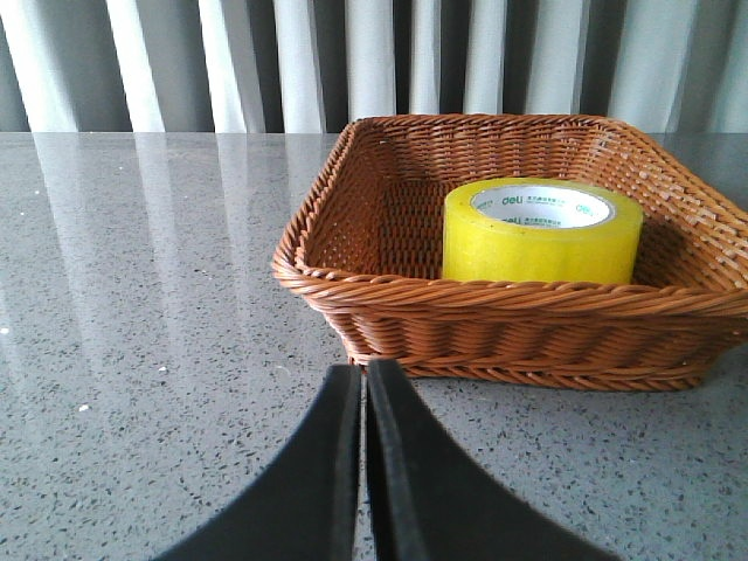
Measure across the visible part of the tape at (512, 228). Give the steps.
Actual size: about 10.6 cm
Edge pixels: (444, 227), (639, 232)
Size in the image = sqrt((639 - 444)^2 + (232 - 227)^2) = 195 px
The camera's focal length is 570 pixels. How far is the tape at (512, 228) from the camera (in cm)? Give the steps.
Distance = focal length * actual size / size in the image = 570 * 10.6 / 195 = 31.0 cm
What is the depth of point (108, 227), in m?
0.48
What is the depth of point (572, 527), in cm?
21.7
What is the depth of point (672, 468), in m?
0.24
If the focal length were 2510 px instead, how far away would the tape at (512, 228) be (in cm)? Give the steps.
Distance = focal length * actual size / size in the image = 2510 * 10.6 / 195 = 136.4 cm
